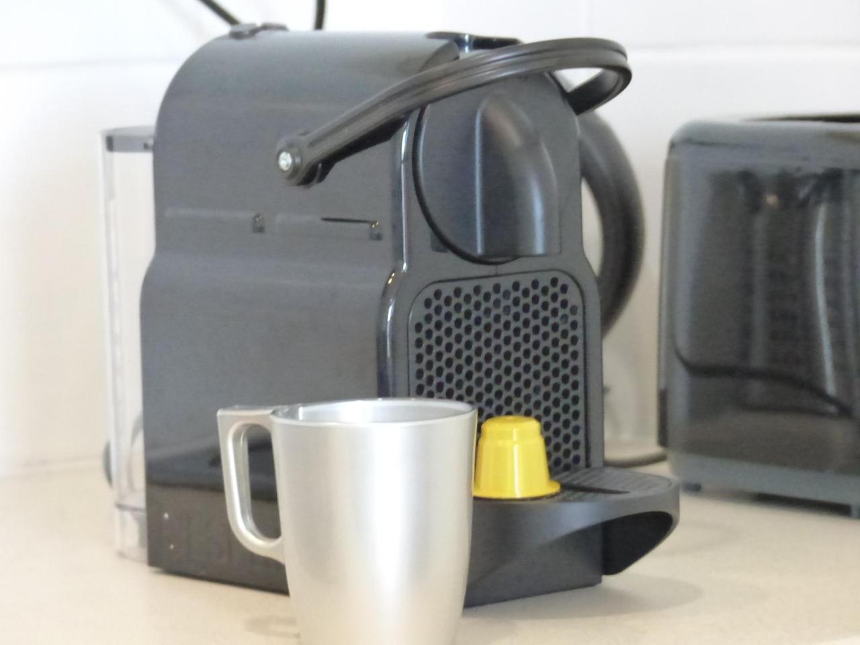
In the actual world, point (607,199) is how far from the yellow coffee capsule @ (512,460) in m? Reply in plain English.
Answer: The distance of point (607,199) from the yellow coffee capsule @ (512,460) is about 0.284 meters.
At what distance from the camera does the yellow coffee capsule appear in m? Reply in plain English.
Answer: The distance between the camera and the yellow coffee capsule comes out to 0.799 meters.
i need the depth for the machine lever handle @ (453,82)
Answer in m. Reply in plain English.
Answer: Along the camera's viewing axis, the machine lever handle @ (453,82) is 0.765 meters out.
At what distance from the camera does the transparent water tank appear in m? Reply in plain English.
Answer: Measured from the camera, the transparent water tank is 0.979 meters away.
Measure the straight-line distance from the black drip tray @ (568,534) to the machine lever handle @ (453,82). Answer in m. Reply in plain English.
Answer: As the crow flies, the black drip tray @ (568,534) to the machine lever handle @ (453,82) is 0.197 meters.
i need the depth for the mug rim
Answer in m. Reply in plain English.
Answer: Measured from the camera, the mug rim is 0.764 meters away.
